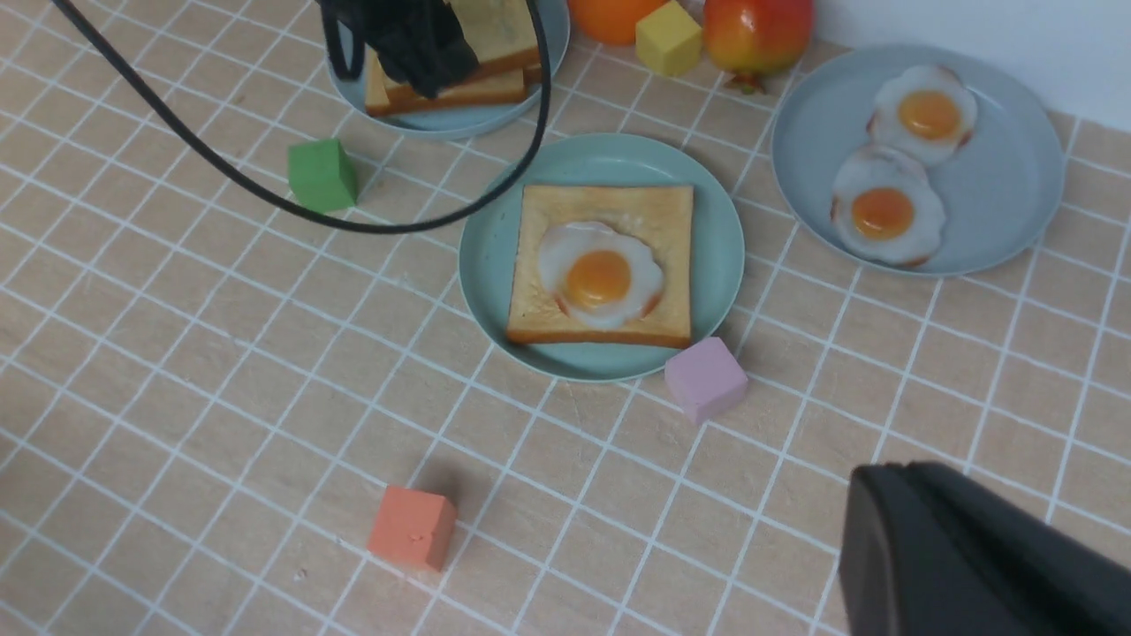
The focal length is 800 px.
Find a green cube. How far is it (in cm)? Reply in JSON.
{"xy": [320, 169], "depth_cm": 54.9}
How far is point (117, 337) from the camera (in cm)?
54.5
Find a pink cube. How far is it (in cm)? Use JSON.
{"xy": [704, 376], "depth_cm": 46.2}
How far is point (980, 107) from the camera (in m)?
0.56
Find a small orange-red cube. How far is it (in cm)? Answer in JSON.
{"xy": [410, 537], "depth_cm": 43.5}
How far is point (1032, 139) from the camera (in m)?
0.54
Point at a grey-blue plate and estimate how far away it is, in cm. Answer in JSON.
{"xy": [999, 182], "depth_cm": 53.7}
